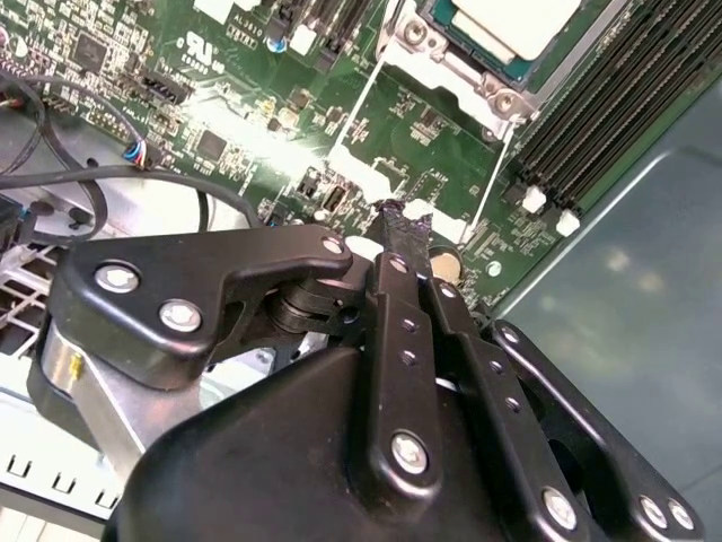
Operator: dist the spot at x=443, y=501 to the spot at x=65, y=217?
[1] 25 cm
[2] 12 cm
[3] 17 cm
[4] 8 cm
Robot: [1] 25 cm
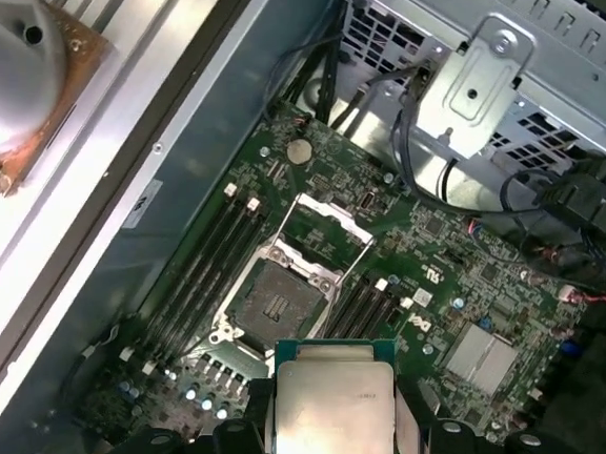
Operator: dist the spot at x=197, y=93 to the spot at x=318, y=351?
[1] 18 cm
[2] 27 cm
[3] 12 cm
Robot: [3] 12 cm
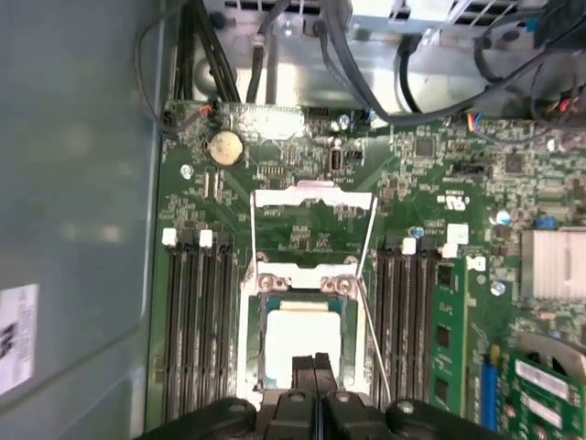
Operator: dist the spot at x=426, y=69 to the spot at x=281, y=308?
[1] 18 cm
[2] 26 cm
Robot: [1] 18 cm
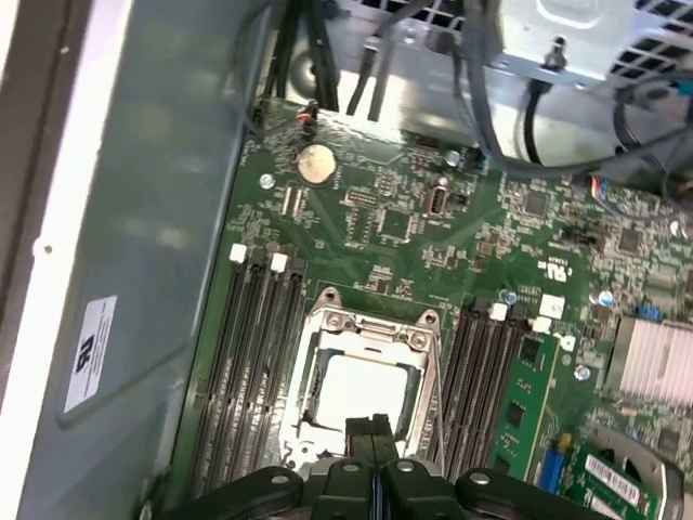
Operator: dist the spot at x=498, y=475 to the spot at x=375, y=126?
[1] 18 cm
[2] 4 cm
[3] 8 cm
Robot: [1] 18 cm
